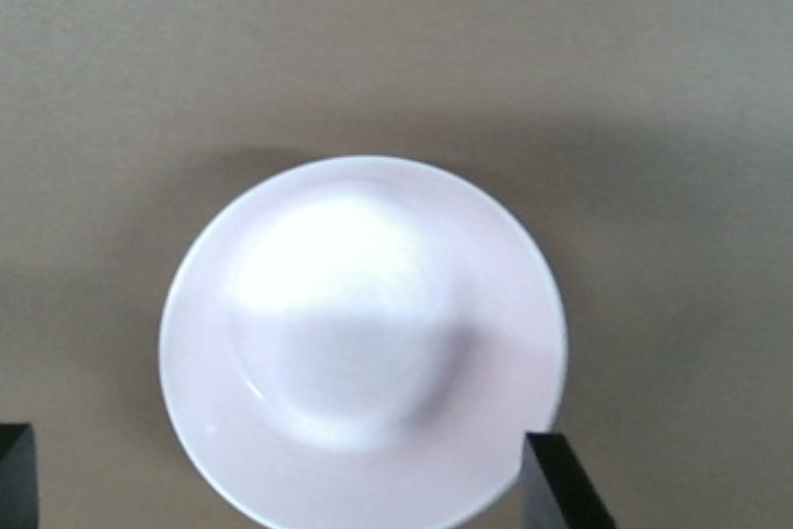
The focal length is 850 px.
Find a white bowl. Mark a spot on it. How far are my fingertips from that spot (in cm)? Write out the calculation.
Where the fingertips would meet: at (279, 482), depth: about 16.4 cm
White bowl: at (365, 333), depth: about 28.6 cm
Forward = object depth - fingertip depth = 28.6 - 16.4 = 12.2 cm
Right of the fingertips: about 2.2 cm
Down from the fingertips: about -0.5 cm
Total distance = sqrt(forward^2 + right^2 + down^2) = sqrt(12.2^2 + 2.2^2 + (-0.5)^2) = 12.4 cm
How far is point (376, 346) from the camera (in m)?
0.286
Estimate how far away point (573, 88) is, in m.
0.287
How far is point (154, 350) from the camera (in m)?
0.288
